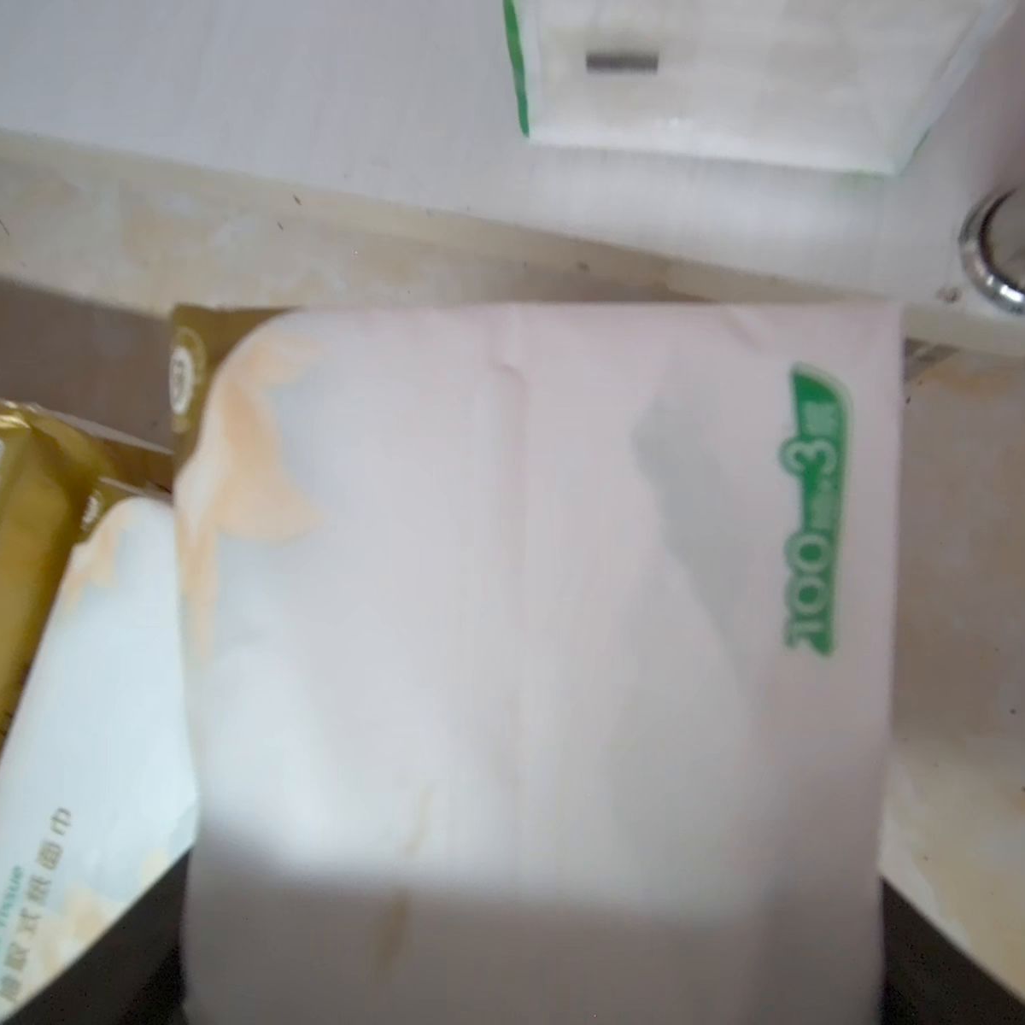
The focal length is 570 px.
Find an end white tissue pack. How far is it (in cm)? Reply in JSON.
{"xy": [805, 83], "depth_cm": 11.9}
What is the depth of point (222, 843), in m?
0.062
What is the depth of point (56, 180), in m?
0.246
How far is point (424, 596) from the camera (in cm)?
6.0
